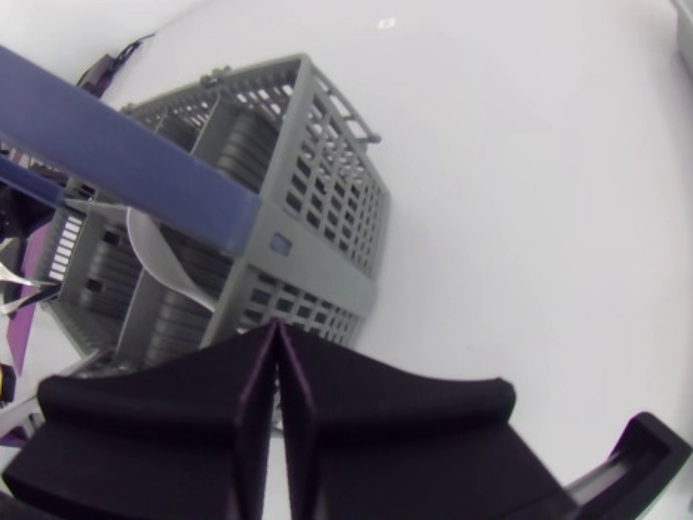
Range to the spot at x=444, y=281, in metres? About 0.185 m.
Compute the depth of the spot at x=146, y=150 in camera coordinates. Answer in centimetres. About 6.3 cm.
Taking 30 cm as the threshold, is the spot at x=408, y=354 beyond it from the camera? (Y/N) N.
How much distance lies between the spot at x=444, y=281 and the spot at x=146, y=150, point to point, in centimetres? About 16.2 cm.
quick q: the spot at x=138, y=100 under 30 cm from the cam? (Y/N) N.
